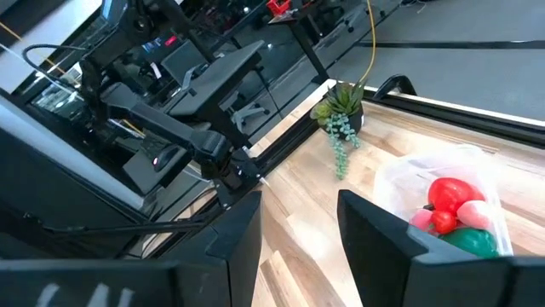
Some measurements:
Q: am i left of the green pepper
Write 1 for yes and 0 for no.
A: 1
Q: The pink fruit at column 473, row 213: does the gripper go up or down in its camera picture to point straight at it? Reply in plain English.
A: In the picture, down.
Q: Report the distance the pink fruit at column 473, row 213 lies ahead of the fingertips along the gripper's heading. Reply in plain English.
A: 15.3 centimeters ahead.
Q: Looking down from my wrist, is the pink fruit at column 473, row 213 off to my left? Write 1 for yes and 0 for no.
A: 0
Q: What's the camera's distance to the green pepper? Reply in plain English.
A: Approximately 28.3 centimeters.
